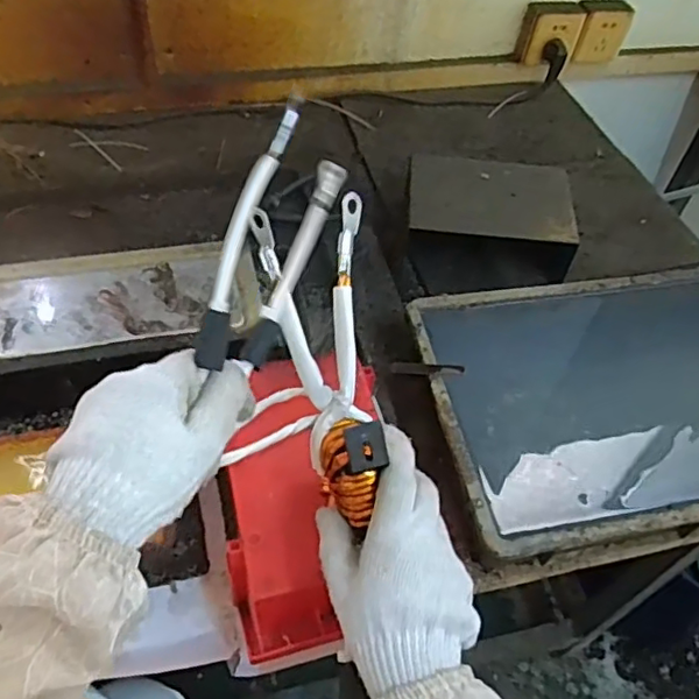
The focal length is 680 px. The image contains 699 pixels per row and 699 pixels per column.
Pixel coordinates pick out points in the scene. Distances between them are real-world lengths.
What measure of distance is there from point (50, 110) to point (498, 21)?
71.0 cm

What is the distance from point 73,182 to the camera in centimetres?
90.5

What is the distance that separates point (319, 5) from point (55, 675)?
0.964 meters

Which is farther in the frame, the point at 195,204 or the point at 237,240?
the point at 195,204

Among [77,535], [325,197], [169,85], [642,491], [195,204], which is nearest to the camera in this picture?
[77,535]

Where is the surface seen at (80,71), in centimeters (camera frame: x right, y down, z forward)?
(-39.7, -41.1, 100.2)

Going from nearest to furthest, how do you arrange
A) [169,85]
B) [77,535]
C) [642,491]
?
[77,535] → [642,491] → [169,85]

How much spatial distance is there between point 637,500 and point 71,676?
0.485 meters

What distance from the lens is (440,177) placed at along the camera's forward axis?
2.796ft

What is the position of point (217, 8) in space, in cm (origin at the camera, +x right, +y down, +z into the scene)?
(-19.0, -48.9, 97.3)

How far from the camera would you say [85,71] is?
100.4cm

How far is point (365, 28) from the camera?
1.051 m

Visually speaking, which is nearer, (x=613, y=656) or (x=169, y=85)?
(x=169, y=85)

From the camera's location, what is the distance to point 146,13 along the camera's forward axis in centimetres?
94.7

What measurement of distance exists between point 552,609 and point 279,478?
1.024 meters

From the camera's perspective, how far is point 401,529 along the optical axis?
412mm

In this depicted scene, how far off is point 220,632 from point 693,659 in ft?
3.811

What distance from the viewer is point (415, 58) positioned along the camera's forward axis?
1116 mm

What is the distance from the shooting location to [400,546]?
40.5 centimetres

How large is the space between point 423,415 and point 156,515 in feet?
1.454

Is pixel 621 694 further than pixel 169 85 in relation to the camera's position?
Yes

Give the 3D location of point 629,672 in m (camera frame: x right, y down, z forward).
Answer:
(0.540, 0.624, 1.308)

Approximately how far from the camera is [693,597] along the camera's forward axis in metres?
1.329
